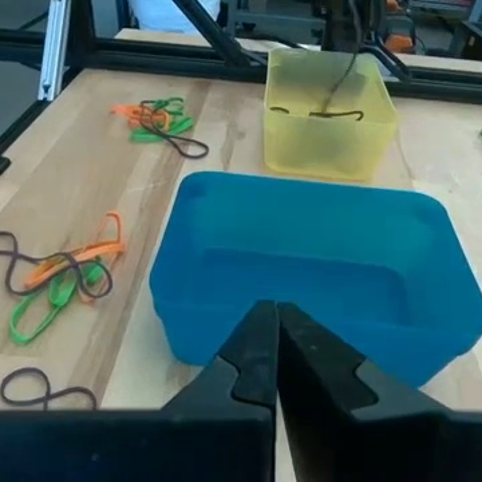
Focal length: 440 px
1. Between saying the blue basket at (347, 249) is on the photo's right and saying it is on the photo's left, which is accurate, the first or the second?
The first
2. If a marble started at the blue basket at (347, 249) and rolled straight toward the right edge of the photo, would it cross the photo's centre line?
No
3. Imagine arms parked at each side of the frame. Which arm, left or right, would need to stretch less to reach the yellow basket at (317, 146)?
Right
